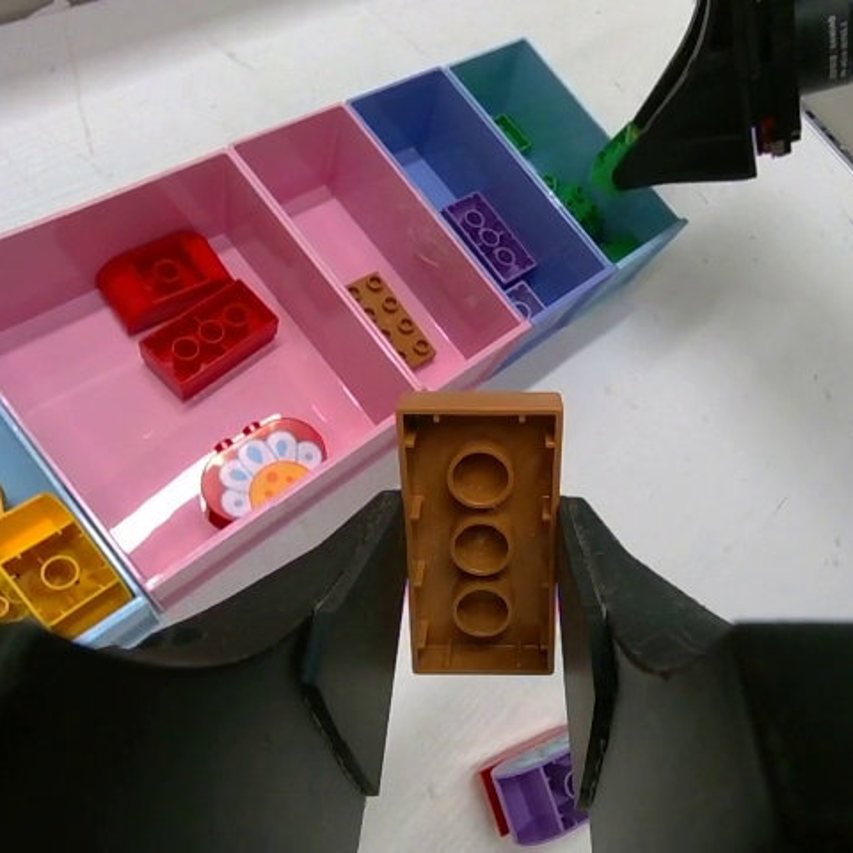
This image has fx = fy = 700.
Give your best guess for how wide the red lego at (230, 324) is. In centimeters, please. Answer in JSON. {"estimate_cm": 3.6}
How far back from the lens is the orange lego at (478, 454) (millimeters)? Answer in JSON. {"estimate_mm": 139}
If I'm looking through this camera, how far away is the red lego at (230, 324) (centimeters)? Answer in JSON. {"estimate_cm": 36.9}
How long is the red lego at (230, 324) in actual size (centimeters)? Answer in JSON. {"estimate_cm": 6.8}
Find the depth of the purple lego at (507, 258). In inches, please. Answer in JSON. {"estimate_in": 18.0}
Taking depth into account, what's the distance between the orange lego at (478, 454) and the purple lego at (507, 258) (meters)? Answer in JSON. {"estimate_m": 0.339}
